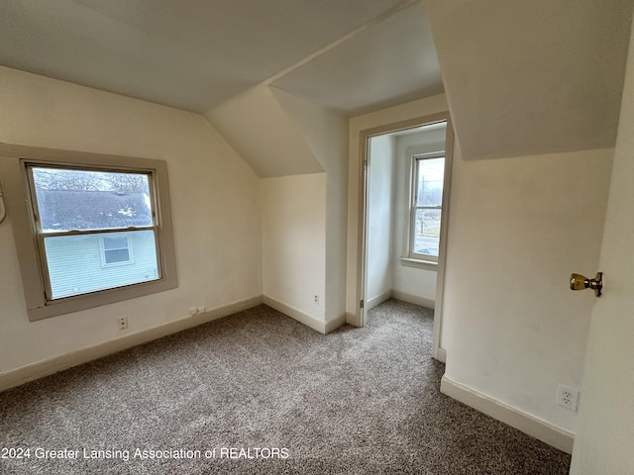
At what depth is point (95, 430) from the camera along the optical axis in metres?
1.50

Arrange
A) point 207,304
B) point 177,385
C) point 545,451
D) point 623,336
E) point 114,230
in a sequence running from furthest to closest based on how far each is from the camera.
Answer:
1. point 207,304
2. point 114,230
3. point 177,385
4. point 545,451
5. point 623,336

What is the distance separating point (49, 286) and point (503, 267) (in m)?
3.22

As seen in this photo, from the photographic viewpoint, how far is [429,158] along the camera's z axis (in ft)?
10.8

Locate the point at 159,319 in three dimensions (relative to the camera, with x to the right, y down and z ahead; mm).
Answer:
(-1579, 822, 2549)

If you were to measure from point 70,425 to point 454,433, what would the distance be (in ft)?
7.55

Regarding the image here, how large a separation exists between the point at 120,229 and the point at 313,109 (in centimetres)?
204

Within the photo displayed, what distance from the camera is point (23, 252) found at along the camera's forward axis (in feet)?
6.01

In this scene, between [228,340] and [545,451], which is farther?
[228,340]

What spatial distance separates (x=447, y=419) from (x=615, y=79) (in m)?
1.87

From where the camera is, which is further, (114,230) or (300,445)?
(114,230)

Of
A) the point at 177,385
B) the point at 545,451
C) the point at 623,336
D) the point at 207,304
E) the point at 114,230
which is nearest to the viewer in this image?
the point at 623,336

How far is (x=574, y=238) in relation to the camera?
1267mm

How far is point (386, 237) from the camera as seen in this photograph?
350cm

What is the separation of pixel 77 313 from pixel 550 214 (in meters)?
3.38

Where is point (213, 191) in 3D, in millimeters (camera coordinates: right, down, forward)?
(-1149, -511, 2812)

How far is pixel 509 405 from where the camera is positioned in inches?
60.6

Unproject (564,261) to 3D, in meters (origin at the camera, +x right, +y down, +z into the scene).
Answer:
(1.27, 0.12, 1.30)

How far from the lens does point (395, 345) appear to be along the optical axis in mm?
2408

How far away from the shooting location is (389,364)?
2.12 m

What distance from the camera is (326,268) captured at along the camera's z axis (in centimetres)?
261

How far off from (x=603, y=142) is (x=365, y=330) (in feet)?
7.42

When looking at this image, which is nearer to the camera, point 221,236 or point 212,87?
point 212,87
